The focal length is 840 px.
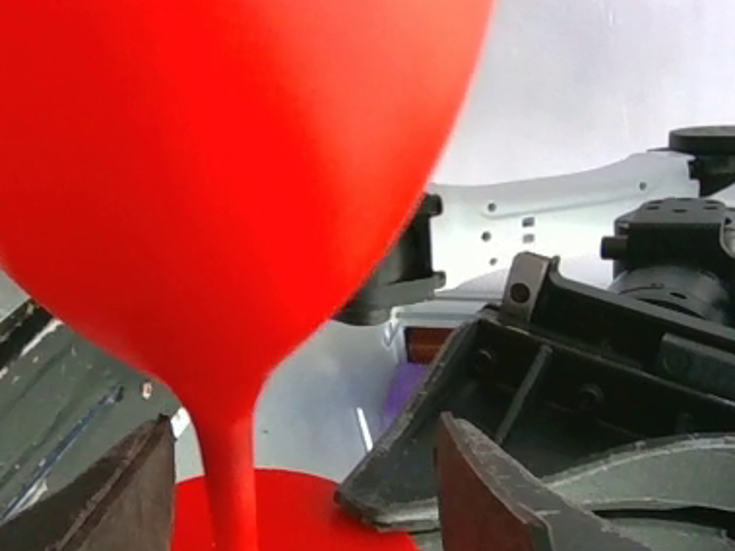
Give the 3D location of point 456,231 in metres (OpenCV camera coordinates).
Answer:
(0.053, -0.025, 0.514)

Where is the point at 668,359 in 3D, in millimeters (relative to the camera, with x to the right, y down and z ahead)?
(77, 22, 220)

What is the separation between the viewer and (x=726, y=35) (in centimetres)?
70.5

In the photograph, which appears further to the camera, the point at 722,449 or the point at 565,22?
the point at 565,22

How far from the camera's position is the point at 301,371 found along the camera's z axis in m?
0.708

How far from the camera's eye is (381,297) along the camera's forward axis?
19.88 inches

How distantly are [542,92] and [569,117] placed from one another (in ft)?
0.111

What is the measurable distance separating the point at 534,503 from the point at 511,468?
1.4 cm

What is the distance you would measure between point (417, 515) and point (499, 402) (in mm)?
51

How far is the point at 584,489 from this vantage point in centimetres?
19.4

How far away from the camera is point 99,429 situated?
1.503 ft

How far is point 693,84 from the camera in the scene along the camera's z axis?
2.407 ft

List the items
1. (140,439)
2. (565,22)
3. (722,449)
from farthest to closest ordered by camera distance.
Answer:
(565,22) → (722,449) → (140,439)

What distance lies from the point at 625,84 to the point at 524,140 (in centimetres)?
10.2

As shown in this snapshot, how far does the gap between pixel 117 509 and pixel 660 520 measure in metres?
0.152

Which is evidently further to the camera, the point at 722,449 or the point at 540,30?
the point at 540,30

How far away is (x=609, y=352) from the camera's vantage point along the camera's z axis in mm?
230

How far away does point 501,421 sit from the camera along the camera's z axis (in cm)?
21.1

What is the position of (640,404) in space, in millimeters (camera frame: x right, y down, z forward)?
(69, 33, 215)

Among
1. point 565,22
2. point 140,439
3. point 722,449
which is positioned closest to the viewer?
point 140,439

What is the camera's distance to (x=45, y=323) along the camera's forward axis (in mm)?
423

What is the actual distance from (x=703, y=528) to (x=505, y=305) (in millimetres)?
76
